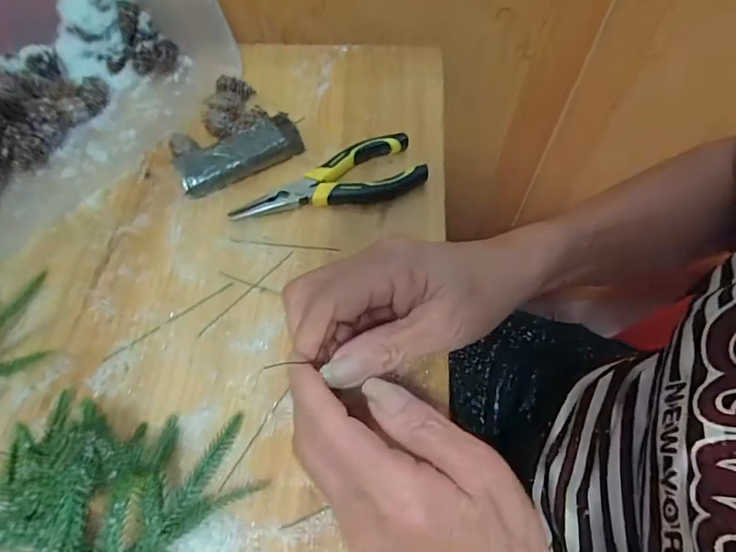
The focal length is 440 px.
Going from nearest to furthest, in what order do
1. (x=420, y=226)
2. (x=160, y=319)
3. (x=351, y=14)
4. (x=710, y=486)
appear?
(x=710, y=486) < (x=160, y=319) < (x=420, y=226) < (x=351, y=14)

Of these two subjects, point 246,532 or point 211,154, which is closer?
point 246,532

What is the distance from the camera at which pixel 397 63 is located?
43.8 centimetres

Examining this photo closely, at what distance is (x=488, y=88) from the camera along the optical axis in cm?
56.8

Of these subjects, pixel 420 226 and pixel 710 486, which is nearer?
pixel 710 486

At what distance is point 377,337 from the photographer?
0.205m

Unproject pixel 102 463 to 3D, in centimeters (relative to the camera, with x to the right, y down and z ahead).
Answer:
(-14.1, 9.9, 23.1)

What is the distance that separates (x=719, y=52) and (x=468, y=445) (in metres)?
0.579

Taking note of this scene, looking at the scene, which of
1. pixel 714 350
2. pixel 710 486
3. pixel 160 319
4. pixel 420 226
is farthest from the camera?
pixel 420 226

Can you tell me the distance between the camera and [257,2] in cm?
50.6

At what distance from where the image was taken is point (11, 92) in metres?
0.377

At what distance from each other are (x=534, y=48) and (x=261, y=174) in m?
0.365

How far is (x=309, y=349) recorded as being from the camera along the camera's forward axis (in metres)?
0.205

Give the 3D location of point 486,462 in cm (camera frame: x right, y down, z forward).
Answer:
(5.0, 7.9, 18.5)

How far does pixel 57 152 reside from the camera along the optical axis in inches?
15.28

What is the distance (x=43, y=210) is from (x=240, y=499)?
0.291 metres

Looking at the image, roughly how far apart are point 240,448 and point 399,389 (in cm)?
12.7

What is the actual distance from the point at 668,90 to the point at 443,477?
59.3 cm

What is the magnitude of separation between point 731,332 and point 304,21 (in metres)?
0.509

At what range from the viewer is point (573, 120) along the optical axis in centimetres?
59.3

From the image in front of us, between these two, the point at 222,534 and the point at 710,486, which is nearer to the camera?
the point at 710,486

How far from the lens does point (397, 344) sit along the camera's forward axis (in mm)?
202

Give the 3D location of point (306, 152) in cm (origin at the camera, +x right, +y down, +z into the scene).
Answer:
(-5.4, -11.0, 38.7)
